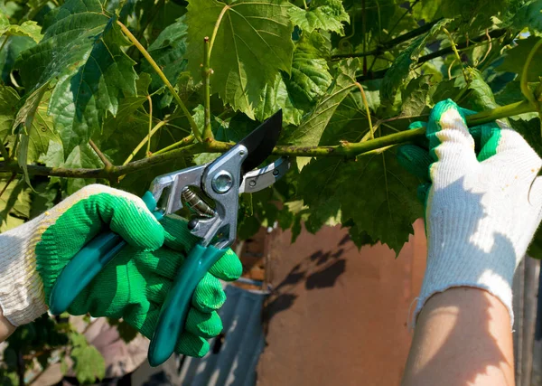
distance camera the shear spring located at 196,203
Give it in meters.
0.720 meters
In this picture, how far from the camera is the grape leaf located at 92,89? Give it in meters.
0.754 meters
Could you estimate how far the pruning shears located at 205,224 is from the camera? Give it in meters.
0.719 meters
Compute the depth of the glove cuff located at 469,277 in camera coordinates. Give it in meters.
0.651 meters
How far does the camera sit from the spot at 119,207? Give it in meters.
0.681 meters
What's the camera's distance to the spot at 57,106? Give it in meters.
0.740 meters
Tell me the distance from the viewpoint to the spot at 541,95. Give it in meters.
0.690 meters
